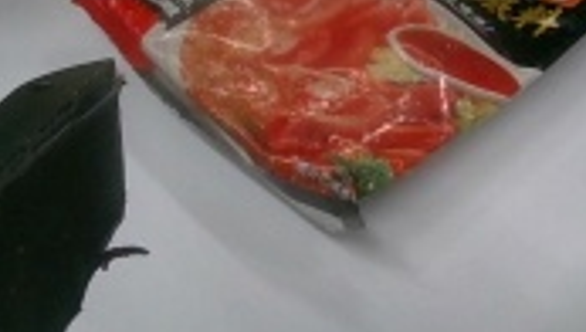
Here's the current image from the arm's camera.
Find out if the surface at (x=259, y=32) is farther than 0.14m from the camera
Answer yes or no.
Yes

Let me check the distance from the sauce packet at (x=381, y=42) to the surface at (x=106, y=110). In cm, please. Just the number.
19.9

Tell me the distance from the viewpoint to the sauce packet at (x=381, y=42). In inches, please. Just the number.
10.8

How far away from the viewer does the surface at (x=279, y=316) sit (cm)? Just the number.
23.9

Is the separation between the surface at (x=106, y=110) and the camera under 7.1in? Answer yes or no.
Yes

